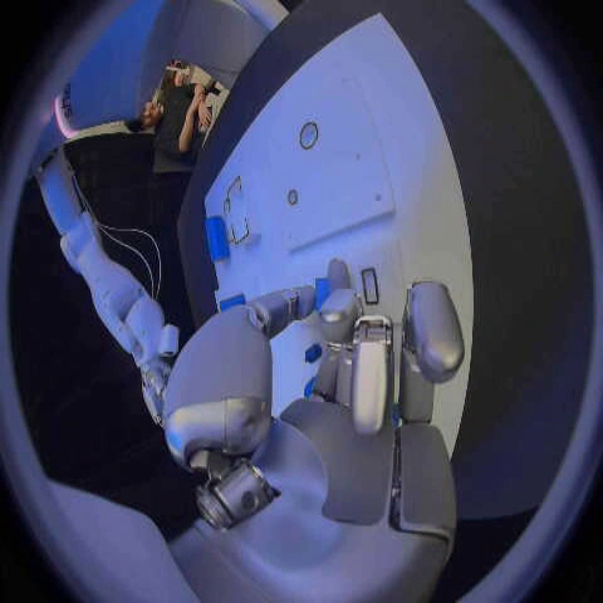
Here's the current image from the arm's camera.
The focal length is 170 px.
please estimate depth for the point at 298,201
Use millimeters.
About 154 mm
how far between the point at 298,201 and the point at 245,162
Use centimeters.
About 11.9 cm
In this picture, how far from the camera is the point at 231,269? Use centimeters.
About 27.3 cm
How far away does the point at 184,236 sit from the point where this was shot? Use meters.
About 0.482 m
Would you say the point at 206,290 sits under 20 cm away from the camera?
No
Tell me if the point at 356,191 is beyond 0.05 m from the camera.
Yes
